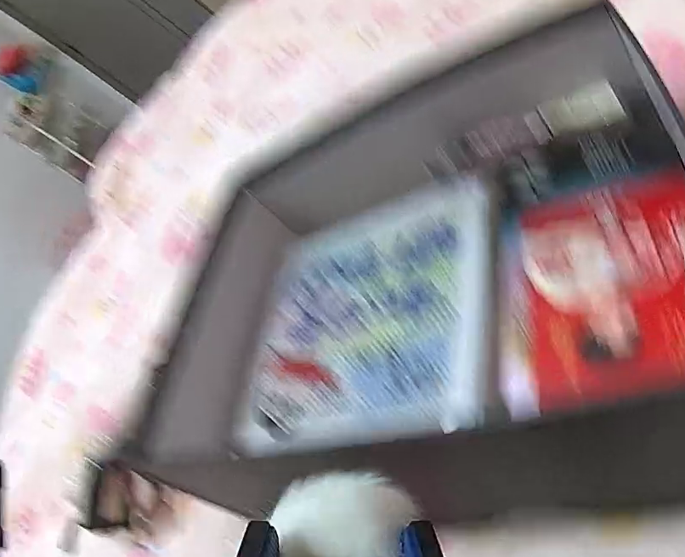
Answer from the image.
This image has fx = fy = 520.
In the actual world, the surface at (371, 353) is how far from the surface at (442, 454), in millimeters?
=> Estimated: 122 mm.
What's the range from the camera to the surface at (371, 353), in millimeters?
=> Roughly 275 mm.
How far away from the viewer does the surface at (472, 116) sit, in millimeters?
=> Close to 309 mm.
